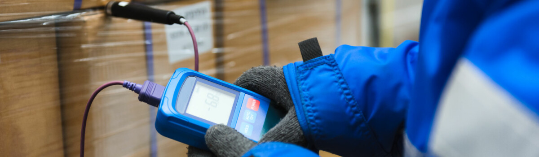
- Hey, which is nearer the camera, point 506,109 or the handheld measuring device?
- Between point 506,109 and the handheld measuring device, the lens is nearest to point 506,109.
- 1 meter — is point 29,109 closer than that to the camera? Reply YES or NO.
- YES.
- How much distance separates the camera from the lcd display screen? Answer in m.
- The lcd display screen appears at a camera distance of 0.450 meters.
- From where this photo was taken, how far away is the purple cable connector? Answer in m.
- Looking through the camera, the purple cable connector is about 0.434 meters away.
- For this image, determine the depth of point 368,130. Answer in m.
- Point 368,130 lies at roughly 0.421 meters from the camera.
